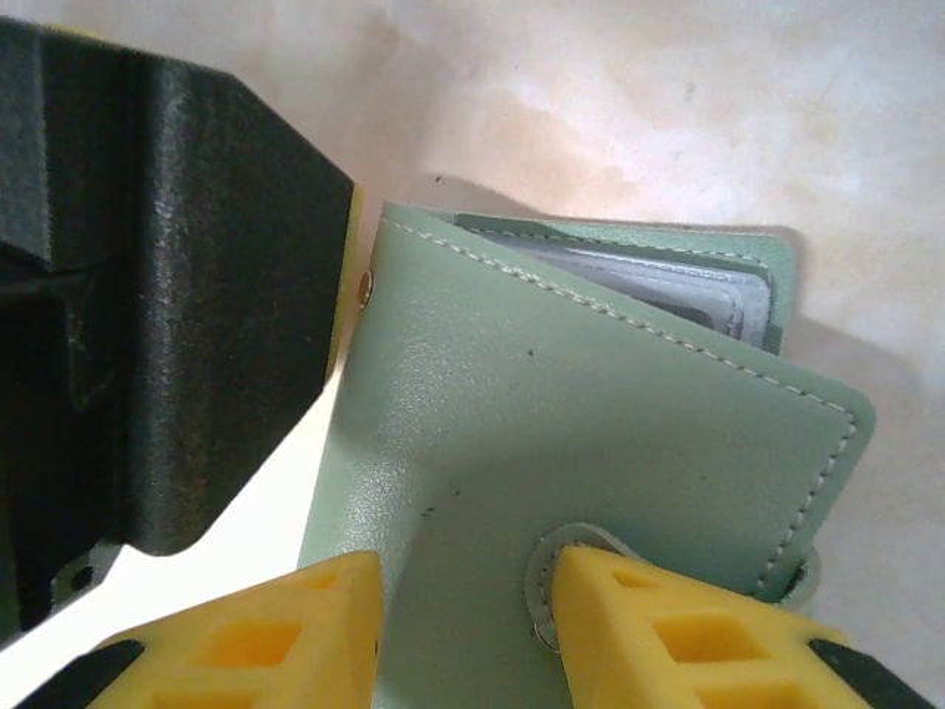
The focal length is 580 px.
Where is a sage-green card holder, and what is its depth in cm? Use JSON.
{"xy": [550, 375], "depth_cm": 8.9}
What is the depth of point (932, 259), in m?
0.086
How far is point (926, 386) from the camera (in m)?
0.086
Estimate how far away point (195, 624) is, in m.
0.069
